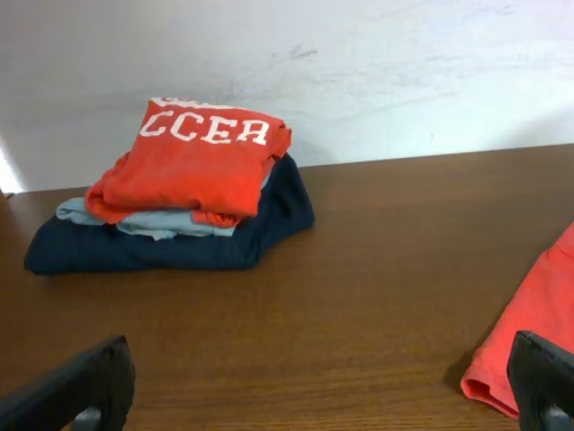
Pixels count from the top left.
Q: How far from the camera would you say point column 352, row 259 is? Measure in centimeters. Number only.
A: 40.3
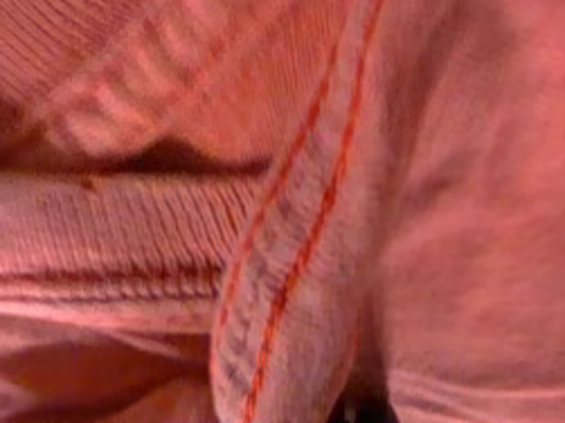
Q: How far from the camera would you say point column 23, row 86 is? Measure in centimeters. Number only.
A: 8.0
